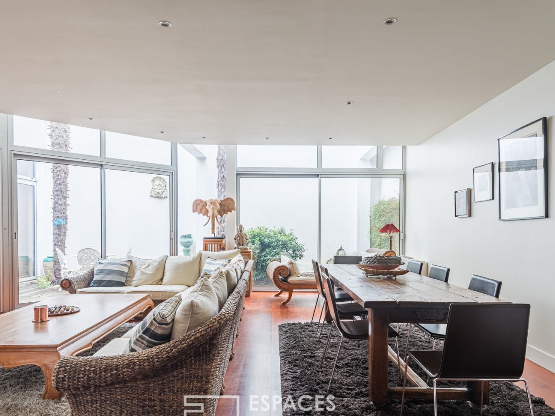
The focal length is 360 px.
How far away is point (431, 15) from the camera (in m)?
2.36

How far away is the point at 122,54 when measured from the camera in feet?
9.40

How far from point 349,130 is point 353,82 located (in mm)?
1706

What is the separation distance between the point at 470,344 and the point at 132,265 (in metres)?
4.40

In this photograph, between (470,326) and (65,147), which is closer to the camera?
(470,326)

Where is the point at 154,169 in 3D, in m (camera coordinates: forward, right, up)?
(6.46, -2.22, 0.69)

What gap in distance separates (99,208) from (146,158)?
3.97 ft

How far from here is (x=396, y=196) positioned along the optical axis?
22.6 ft

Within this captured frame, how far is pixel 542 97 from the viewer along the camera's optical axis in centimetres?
321

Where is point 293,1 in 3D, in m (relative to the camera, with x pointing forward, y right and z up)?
(2.20, 0.09, 1.24)

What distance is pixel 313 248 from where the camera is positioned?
6837 mm

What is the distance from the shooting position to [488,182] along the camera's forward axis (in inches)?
158

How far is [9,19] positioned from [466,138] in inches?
183

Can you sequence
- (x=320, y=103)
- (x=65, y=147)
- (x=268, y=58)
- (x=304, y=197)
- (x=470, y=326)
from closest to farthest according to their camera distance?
1. (x=470, y=326)
2. (x=268, y=58)
3. (x=320, y=103)
4. (x=65, y=147)
5. (x=304, y=197)

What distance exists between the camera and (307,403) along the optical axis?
2379 millimetres

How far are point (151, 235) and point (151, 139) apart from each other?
172 centimetres

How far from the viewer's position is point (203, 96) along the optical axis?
12.6ft

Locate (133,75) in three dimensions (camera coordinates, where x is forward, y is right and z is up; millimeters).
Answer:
(3265, -1309, 1201)

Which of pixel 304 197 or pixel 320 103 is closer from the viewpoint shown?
pixel 320 103

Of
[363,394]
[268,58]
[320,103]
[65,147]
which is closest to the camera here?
[363,394]

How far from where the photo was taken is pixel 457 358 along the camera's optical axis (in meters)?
1.84

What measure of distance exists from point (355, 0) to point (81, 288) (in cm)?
443
